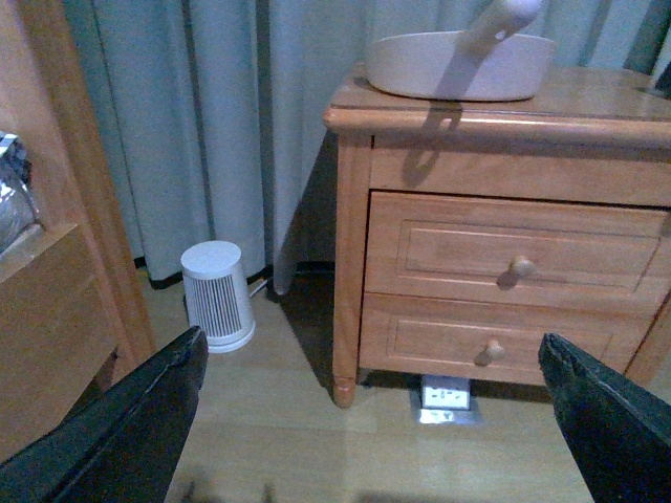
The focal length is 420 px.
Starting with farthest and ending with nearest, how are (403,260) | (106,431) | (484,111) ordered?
(403,260), (484,111), (106,431)

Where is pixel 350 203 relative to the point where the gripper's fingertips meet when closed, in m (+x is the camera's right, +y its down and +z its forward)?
(0.009, -0.083, 0.382)

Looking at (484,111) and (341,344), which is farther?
(341,344)

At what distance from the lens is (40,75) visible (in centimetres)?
37.4

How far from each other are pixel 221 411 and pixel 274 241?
36.3cm

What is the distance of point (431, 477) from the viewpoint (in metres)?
0.598

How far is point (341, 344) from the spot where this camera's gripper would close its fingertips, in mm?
541

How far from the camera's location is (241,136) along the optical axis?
2.603ft

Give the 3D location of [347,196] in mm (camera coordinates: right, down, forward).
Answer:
(15, -69, 480)

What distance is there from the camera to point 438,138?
0.429 meters

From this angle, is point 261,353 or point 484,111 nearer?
point 484,111

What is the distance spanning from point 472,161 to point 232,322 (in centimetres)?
58.7

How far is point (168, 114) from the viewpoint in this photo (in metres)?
0.803

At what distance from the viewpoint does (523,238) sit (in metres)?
0.488

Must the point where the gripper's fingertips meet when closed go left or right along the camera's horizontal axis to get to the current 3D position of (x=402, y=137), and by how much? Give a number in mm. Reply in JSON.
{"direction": "right", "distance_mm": 61}

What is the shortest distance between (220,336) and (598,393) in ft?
2.730

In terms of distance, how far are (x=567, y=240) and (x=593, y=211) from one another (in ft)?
0.142

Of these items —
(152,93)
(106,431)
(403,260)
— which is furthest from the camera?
(152,93)

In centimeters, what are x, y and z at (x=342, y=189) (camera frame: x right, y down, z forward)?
(0.9, -7.7, 47.7)

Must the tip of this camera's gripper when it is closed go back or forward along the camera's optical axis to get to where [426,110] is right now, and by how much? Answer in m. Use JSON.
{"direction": "forward", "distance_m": 0.314}

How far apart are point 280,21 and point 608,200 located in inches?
21.97

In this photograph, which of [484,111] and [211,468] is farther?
[211,468]

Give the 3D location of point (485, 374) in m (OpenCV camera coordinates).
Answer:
(0.217, 0.168, 0.597)

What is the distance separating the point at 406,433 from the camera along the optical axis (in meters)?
0.643

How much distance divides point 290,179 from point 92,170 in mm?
415

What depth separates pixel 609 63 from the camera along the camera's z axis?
27.45 inches

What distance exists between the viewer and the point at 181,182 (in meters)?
0.871
